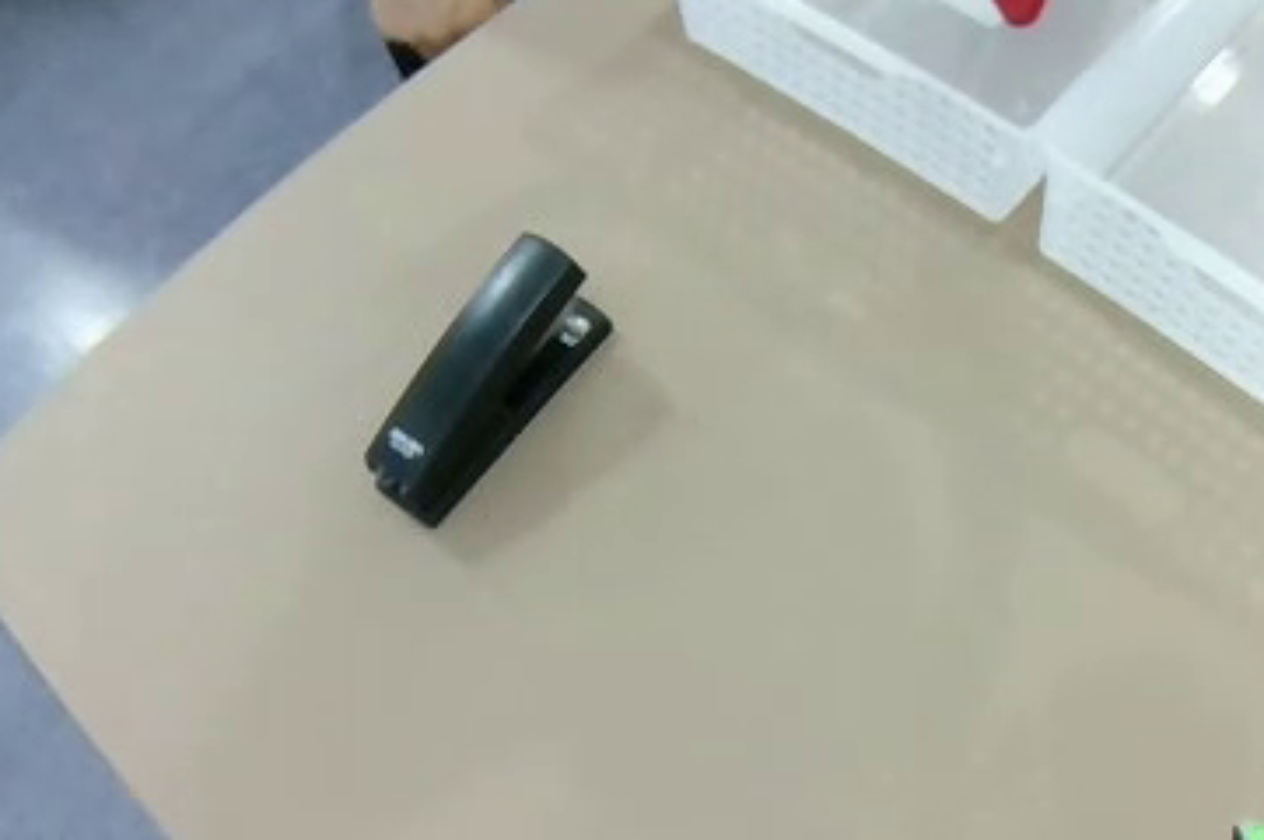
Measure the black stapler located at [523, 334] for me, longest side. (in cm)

About 11.6 centimeters

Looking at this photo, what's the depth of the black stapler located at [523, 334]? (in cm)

About 48.7 centimeters

